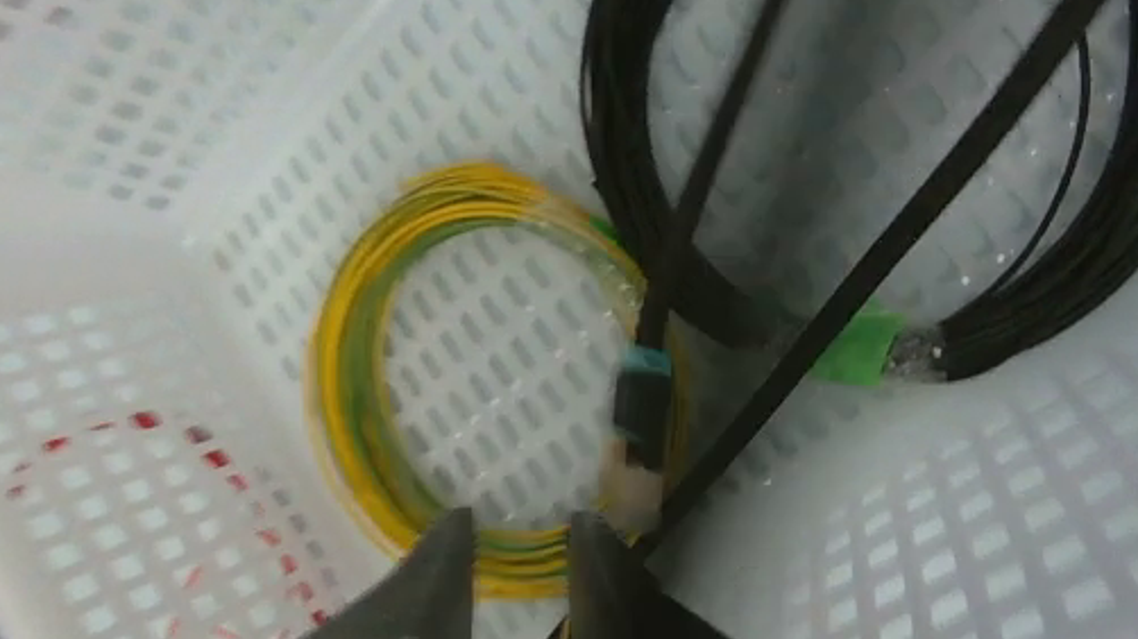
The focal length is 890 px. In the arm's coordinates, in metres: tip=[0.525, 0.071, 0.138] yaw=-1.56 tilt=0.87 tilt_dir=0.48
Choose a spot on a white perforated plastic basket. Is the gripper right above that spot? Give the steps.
White perforated plastic basket: pixel (137, 103)
Where the gripper would land: (701, 445)
Offset right in the image ≈ -0.159 m
Offset up in the image ≈ 0.098 m
Image right, in the arm's axes = (cos(yaw), sin(yaw)) = (cos(-1.56), sin(-1.56)) = (0.011, -1.000)
Image up, in the arm's axes = (-sin(yaw), cos(yaw)) = (1.000, 0.011)
Move = offset right × image right + offset up × image up = -0.159 × (0.011, -1.000) + 0.098 × (1.000, 0.011) = (0.096, 0.160) m
Goal = tip + move = (0.525, 0.071) + (0.096, 0.160) = (0.621, 0.231) m
Distance to move = √(0.096² + 0.160²) = 0.187 m
Lined up (within 0.02 m)? 0.187 ≥ 0.02, so no
